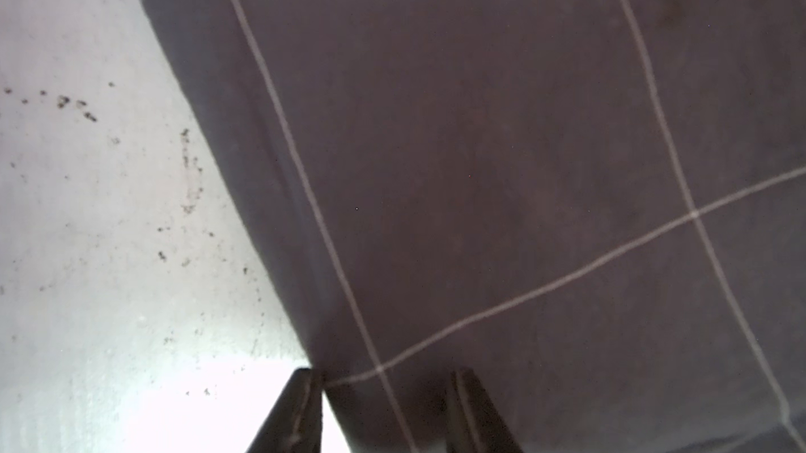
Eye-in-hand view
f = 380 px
Reaching the pillowcase at pixel (514, 98) means the fingers travel 2.7 cm right, 6.3 cm up and 2.5 cm forward.
